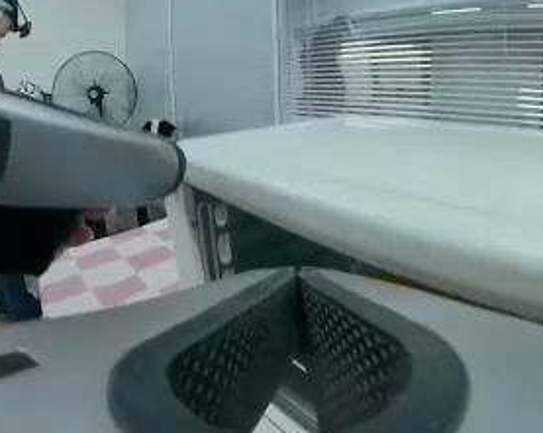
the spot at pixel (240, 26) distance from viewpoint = 49.4 inches
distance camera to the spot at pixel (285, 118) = 49.3 inches
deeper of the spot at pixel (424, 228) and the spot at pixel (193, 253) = the spot at pixel (193, 253)
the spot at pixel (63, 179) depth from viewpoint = 3.3 inches
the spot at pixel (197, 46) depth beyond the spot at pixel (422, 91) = 30.5 inches
